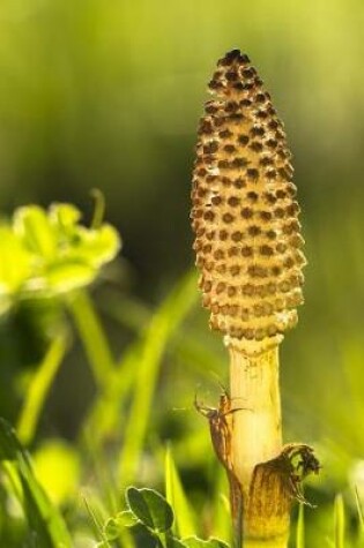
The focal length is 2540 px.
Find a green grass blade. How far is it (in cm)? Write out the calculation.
Location: (150, 373)
Endpoints: (120, 481), (190, 274)
Span in pixels = sqrt((190 - 120)**2 + (481 - 274)**2) = 219 px
Physical span ~ 2.8 cm
Depth = focal length * physical span / span in pixels = 2540 * 2.8 / 219 = 32.5 cm
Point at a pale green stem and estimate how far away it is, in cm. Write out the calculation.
Location: (41, 389)
Endpoints: (21, 440), (62, 332)
Span in pixels = sqrt((62 - 21)**2 + (440 - 332)**2) = 116 px
Physical span ~ 1.5 cm
Depth = focal length * physical span / span in pixels = 2540 * 1.5 / 116 = 32.8 cm
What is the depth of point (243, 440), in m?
0.258
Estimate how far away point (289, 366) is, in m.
0.440
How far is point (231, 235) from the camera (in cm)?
25.0
